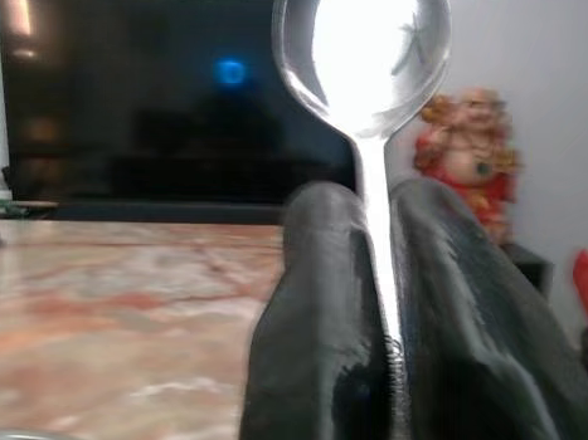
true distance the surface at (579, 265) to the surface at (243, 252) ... 653 mm
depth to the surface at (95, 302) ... 560 mm
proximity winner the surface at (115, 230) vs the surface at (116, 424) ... the surface at (116, 424)
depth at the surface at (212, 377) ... 417 mm
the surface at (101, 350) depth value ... 456 mm
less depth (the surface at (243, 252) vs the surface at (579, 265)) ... the surface at (243, 252)
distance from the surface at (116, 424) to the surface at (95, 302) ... 232 mm
